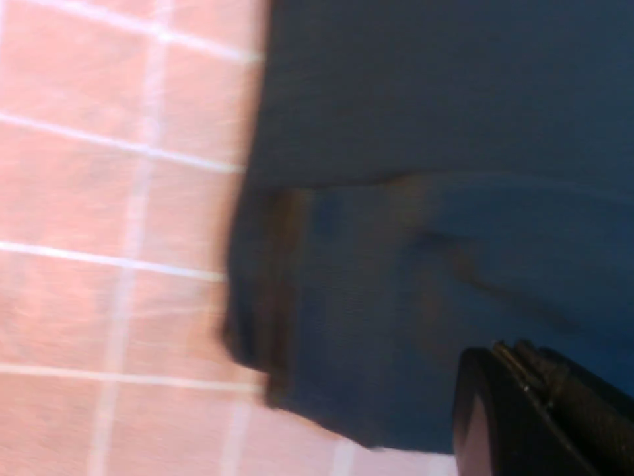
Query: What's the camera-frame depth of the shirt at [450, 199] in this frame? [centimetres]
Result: I'd say 24.0 centimetres.
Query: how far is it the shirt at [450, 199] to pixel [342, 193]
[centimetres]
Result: It comes to 4.4 centimetres.
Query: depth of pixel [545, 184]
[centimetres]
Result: 25.9 centimetres or so.
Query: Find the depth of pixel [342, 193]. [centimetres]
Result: Somewhere near 22.9 centimetres.
